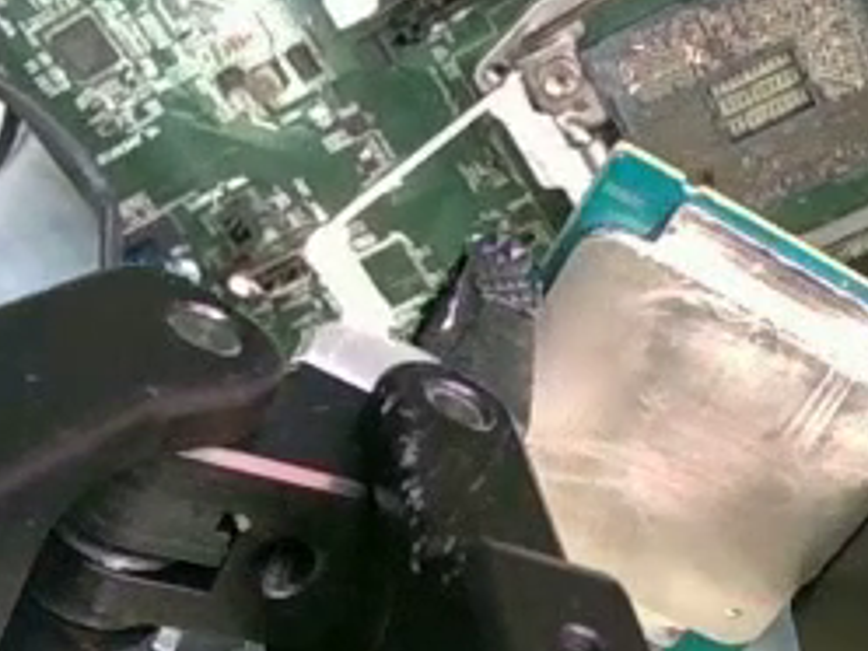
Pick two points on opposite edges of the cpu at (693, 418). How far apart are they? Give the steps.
True span ≈ 4.1 cm
Edges: (536, 324), (860, 519)
Span in the image = √((860 − 536)² + (519 − 324)²) = 378 px
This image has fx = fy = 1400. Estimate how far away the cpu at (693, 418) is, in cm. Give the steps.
Depth = focal length × true span ÷ span in the image = 1400 × 4.1 ÷ 378 = 15.2 cm
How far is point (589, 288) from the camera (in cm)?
13.6
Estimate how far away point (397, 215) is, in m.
0.308
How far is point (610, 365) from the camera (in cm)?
14.0
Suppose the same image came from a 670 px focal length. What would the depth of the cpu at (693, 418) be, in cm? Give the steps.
Depth = focal length × true span ÷ span in the image = 670 × 4.1 ÷ 378 = 7.3 cm
